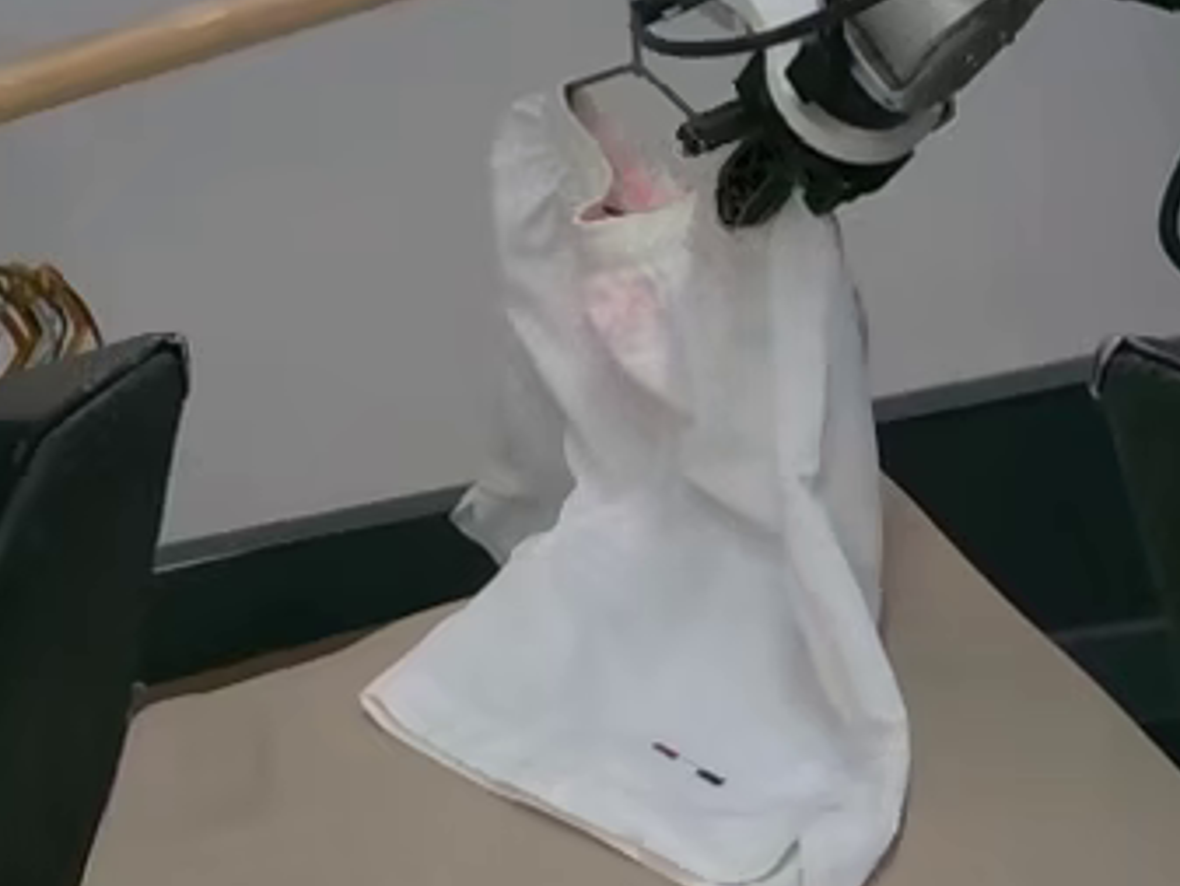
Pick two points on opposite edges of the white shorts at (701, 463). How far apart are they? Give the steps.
True span ≈ 24.9 cm
Opposite edges: (611, 847), (756, 230)
Span in the image = √((756 − 611)² + (847 − 230)²) = 634 px
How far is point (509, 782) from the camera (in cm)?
53.4
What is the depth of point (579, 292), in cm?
70.4
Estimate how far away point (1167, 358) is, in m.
0.096
